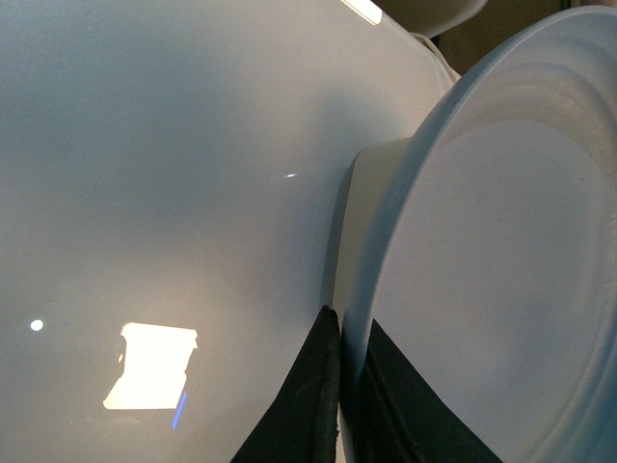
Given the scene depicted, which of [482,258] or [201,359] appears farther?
[201,359]

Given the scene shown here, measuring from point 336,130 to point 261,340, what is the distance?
0.258 m

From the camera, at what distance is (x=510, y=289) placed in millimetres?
150

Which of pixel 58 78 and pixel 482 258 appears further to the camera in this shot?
pixel 58 78

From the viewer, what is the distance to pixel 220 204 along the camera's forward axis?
38.0 centimetres

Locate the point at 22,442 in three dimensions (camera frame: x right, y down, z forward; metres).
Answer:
(-0.210, 0.151, 0.280)

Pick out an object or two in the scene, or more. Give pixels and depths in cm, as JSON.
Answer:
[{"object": "plate", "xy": [501, 290], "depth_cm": 14.7}]

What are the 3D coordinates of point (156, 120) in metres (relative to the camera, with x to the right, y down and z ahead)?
(-0.138, -0.107, 0.349)

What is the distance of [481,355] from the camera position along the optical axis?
146mm

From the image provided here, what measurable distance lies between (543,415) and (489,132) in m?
0.134

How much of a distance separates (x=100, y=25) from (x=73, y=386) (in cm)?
30.0

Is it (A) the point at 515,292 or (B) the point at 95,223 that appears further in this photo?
(B) the point at 95,223

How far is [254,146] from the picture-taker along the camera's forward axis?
0.404 metres

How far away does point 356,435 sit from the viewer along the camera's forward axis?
83 mm

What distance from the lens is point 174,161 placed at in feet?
1.169

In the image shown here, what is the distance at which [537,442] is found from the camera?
0.565 feet

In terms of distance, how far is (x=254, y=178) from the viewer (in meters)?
0.402

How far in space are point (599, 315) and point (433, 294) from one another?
12.0cm
